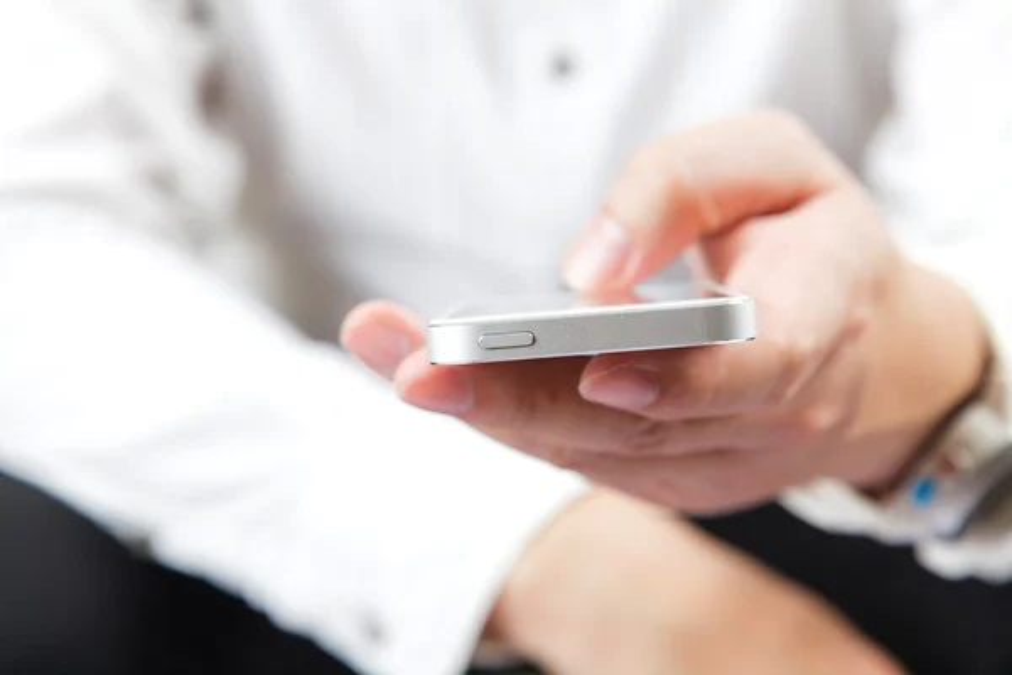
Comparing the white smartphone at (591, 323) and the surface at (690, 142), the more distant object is the surface at (690, 142).
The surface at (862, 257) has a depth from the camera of 0.37 meters.
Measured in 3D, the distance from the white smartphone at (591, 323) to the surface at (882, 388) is 0.14 meters.
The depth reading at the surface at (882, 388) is 0.39 meters.
